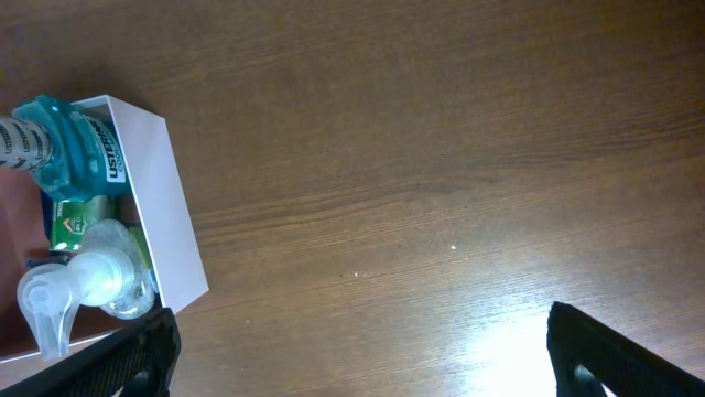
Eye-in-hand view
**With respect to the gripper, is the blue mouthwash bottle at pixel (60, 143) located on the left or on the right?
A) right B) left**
B

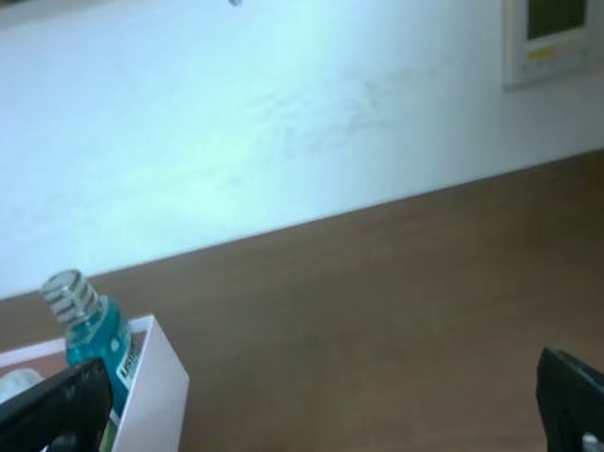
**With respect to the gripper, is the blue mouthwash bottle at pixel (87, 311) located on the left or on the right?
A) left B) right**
A

